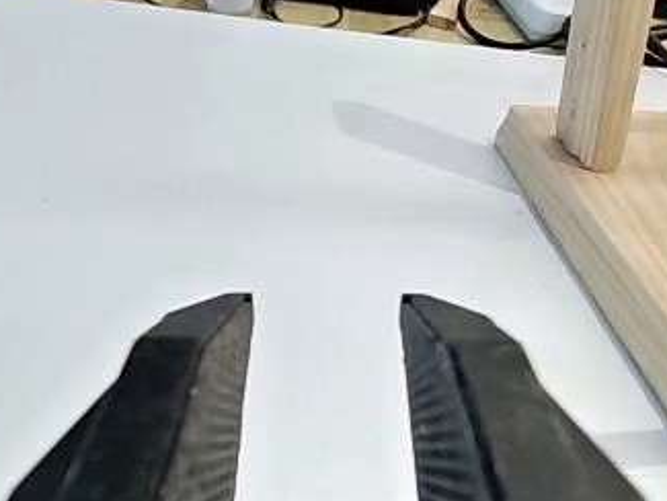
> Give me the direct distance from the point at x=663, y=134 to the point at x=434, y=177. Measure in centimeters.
13.3 cm
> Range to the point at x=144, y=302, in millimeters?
241 mm
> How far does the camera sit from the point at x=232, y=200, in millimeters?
299 mm
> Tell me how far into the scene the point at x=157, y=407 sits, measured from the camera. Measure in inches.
2.6 in
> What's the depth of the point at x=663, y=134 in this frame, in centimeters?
35.3 cm
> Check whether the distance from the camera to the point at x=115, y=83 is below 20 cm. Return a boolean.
false
